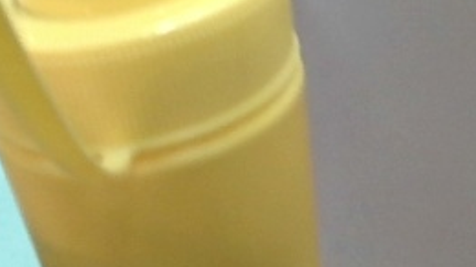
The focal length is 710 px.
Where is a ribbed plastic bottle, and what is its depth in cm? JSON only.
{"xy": [147, 6], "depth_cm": 11.2}
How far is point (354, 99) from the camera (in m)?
0.390
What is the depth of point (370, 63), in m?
0.424
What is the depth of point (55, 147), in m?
0.111
